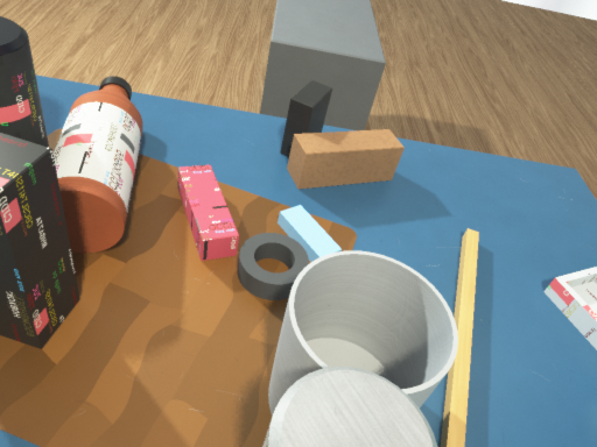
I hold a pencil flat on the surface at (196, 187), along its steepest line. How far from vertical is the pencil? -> 90 deg
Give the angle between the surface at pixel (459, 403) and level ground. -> 0 deg
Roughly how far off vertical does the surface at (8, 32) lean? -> 90 deg
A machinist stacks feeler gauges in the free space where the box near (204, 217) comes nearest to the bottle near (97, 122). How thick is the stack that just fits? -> 1.4 inches
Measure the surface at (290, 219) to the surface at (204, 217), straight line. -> 3.0 inches
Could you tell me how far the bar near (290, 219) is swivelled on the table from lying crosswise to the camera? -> 55 deg
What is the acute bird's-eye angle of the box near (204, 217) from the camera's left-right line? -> 69 deg
